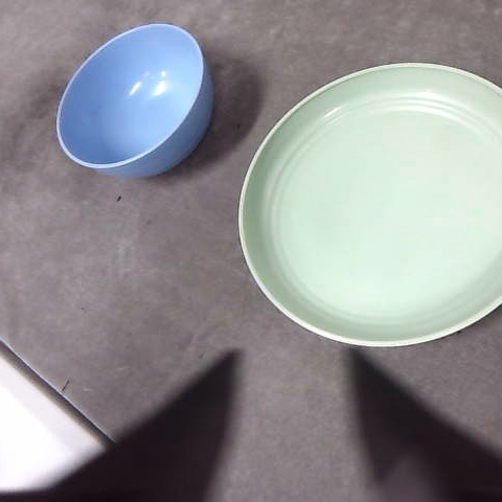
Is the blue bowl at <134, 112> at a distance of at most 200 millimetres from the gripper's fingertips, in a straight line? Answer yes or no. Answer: no
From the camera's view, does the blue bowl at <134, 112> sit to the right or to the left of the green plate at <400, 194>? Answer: left
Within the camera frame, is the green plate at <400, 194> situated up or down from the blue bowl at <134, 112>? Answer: down
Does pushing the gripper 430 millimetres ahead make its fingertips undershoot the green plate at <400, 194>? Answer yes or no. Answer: no
